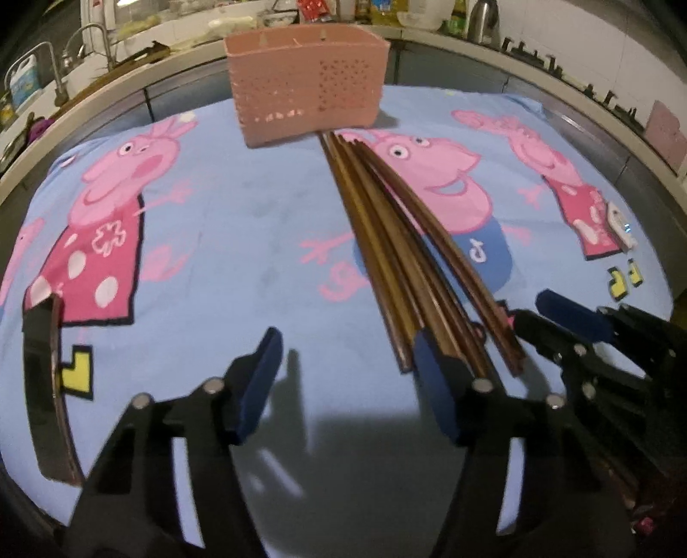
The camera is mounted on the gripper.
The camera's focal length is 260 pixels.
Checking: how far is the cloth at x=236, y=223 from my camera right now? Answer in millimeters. 181 mm from the camera.
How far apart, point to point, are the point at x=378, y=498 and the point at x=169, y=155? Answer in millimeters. About 364 mm apart.
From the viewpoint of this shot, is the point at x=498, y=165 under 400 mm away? Yes
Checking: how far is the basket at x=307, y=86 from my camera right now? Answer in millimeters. Maybe 205 mm.
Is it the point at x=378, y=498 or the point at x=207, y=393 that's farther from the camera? I'd go with the point at x=378, y=498.
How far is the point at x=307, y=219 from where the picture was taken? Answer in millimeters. Maybe 187 mm.
